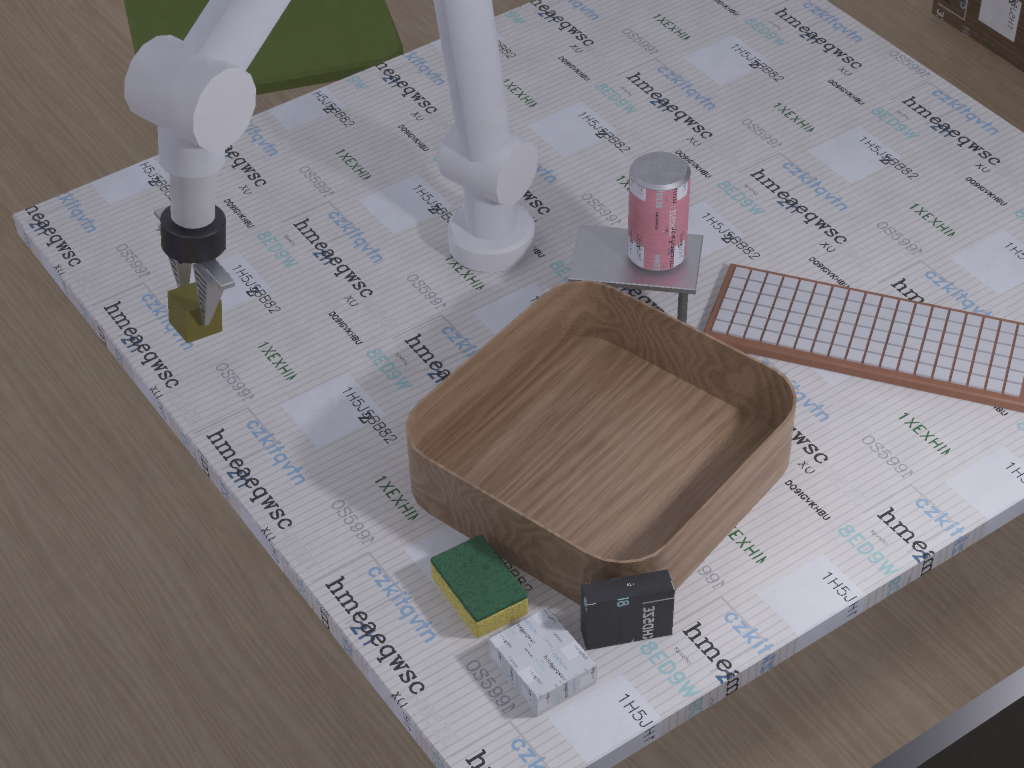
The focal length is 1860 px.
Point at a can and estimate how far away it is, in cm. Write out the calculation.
Pixel: (658, 211)
Opposite edges: (657, 270), (660, 152)
Span in the image = sqrt((660 - 657)^2 + (270 - 152)^2) = 118 px
Real span: about 13.2 cm
Distance = focal length * real span / span in the image = 1860 * 13.2 / 118 = 208.1 cm
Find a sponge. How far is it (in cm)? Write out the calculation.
Pixel: (479, 586)
Opposite edges: (451, 548), (507, 623)
Span in the image = sqrt((507 - 451)^2 + (623 - 548)^2) = 94 px
Real span: about 9.6 cm
Distance = focal length * real span / span in the image = 1860 * 9.6 / 94 = 190.0 cm
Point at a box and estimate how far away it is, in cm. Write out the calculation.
Pixel: (626, 609)
Opposite edges: (580, 618), (673, 601)
Span in the image = sqrt((673 - 580)^2 + (618 - 601)^2) = 95 px
Real span: about 9.0 cm
Distance = focal length * real span / span in the image = 1860 * 9.0 / 95 = 176.2 cm
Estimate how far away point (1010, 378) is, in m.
2.01
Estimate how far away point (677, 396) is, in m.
2.02
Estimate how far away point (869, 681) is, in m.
2.75
